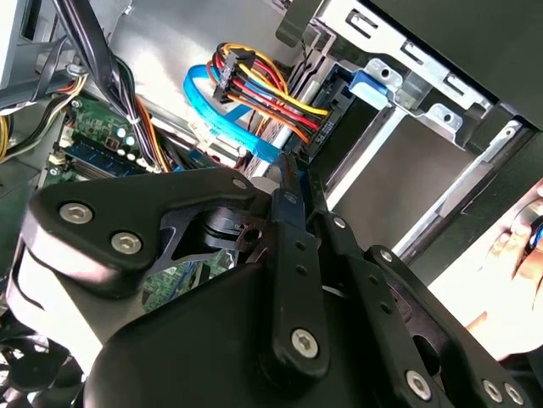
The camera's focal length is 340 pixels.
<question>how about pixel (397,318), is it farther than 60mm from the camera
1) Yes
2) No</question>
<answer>1</answer>
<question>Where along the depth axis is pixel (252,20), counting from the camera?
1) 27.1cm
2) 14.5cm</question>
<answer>1</answer>
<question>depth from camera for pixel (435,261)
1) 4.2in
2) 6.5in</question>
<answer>2</answer>
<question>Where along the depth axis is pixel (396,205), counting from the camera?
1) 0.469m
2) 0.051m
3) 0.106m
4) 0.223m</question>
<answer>4</answer>
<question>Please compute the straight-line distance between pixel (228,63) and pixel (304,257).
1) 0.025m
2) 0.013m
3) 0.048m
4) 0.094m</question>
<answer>4</answer>
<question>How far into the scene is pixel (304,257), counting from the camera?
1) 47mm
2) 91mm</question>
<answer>2</answer>
